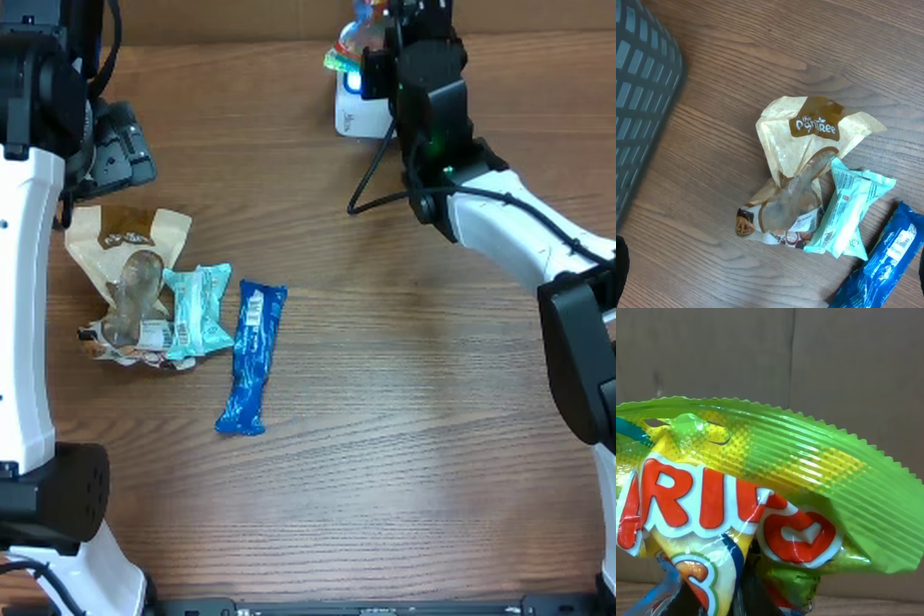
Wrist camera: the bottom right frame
Q: Say the depth of the brown cardboard wall at pixel (877, 377). Report lengths in mm. Use a full sentence.
A: From where the picture was taken, the brown cardboard wall at pixel (877, 377) is about 207 millimetres away.
Q: What is the distance between the camera and the lime-green sweet packet at pixel (707, 479)? Report lengths in mm. Use a full sentence.
A: Seen from the camera, the lime-green sweet packet at pixel (707, 479) lies at a depth of 72 millimetres.
Q: Can you tell how far the spot at (869, 375) is from the camera? Report lengths in mm. Use a full sentence.
A: The spot at (869, 375) appears at a camera distance of 206 millimetres.
